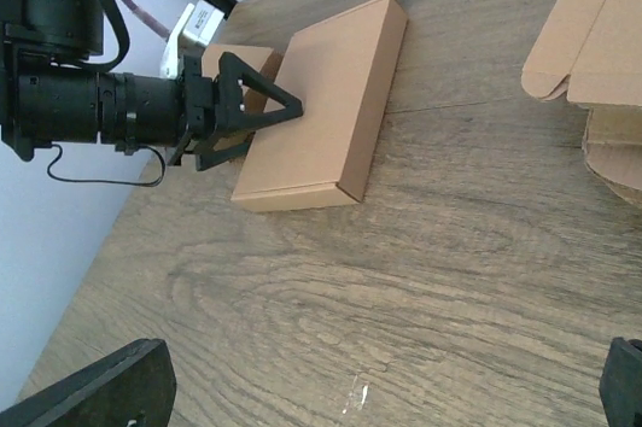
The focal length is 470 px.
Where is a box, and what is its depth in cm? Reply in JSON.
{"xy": [311, 161], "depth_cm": 38.5}
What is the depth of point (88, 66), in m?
0.346
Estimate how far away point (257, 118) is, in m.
0.380
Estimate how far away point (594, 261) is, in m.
0.251
